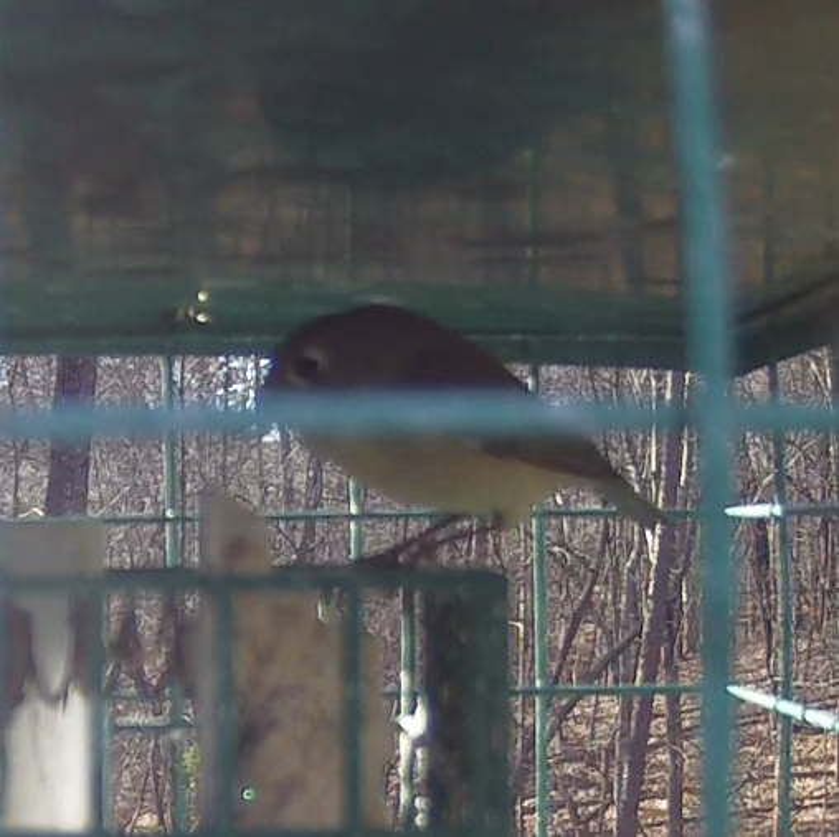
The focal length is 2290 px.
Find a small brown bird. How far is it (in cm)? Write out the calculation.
Position in the image: (440, 458)
Edges: (288, 339), (651, 527)
Size in pixels = sqrt((651 - 288)**2 + (527 - 339)**2) = 409 px
Physical size ~ 10.3 cm
Distance = focal length * physical size / size in pixels = 2290 * 10.3 / 409 = 57.7 cm
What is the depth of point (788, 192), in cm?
51.3
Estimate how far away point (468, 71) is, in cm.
43.5
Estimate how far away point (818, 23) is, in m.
0.417
